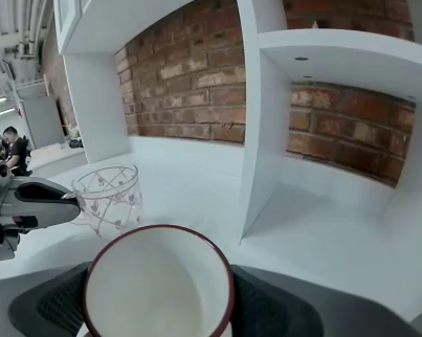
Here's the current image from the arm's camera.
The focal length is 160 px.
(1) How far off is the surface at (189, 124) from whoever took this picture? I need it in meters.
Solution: around 0.606 m
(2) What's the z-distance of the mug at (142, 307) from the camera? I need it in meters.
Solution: around 0.059 m
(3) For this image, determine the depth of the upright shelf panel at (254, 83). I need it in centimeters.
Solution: around 15.9 cm
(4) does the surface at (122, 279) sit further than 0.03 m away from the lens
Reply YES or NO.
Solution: YES
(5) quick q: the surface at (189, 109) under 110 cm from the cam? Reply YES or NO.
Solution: YES
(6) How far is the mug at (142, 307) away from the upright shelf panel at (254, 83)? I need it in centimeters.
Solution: around 20.2 cm
